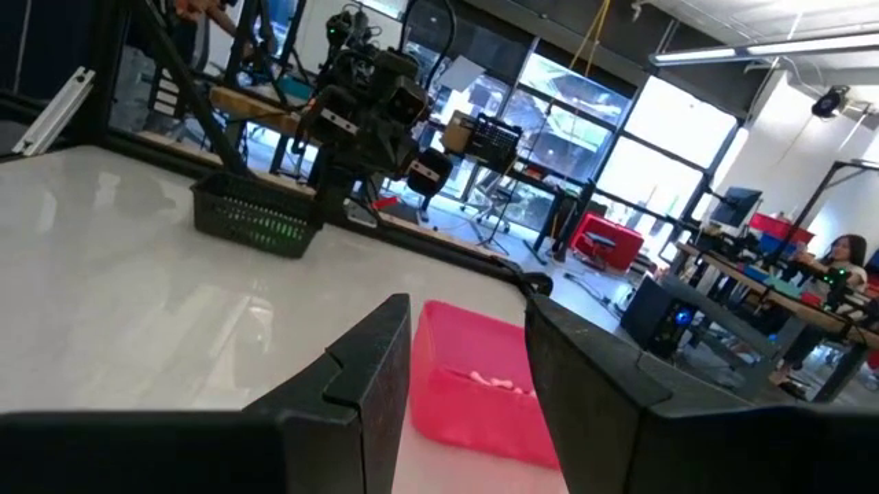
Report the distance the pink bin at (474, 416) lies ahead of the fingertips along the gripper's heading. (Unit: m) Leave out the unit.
0.181

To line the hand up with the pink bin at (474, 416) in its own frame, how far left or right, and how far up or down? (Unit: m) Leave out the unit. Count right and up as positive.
[0.018, -0.190]

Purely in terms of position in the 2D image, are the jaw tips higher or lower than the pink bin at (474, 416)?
higher

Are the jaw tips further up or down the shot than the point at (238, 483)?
up

